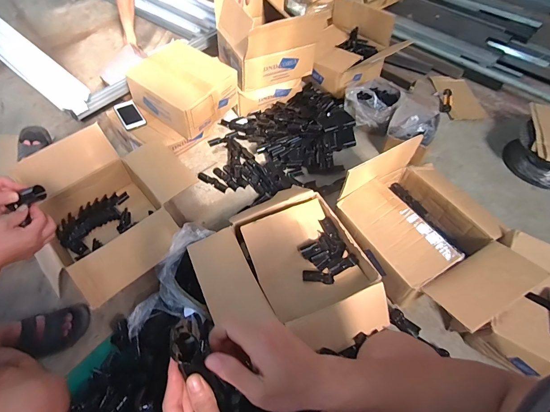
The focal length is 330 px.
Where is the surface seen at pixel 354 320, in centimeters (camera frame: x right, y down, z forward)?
(19.0, 27.9, 82.2)

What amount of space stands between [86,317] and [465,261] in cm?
100.8

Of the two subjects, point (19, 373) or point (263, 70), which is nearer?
point (19, 373)

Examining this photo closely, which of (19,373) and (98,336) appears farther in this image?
(98,336)

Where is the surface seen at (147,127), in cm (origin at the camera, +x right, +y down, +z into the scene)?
(-47.0, -28.9, 117.8)

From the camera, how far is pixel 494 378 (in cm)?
38.9

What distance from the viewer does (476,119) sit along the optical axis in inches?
53.85

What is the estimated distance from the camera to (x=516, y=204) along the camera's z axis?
1091 millimetres

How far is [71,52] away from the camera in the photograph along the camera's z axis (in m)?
1.652

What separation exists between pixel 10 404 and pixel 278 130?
1.079 m

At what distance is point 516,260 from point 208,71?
107.5cm

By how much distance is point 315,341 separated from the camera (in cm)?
79.6

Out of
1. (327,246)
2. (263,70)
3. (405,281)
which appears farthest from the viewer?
(263,70)

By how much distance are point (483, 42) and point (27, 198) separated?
6.515ft

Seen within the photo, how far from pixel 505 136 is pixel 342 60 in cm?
69.6

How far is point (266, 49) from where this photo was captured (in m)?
1.176

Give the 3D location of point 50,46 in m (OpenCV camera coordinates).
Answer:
(-1.226, -0.873, 1.709)

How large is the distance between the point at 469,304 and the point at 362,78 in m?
0.980

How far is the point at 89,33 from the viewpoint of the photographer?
5.967 feet

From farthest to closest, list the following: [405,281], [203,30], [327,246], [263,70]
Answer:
1. [203,30]
2. [263,70]
3. [327,246]
4. [405,281]

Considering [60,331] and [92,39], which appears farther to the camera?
[92,39]

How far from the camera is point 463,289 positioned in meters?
0.802

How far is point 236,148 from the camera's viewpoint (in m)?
1.276
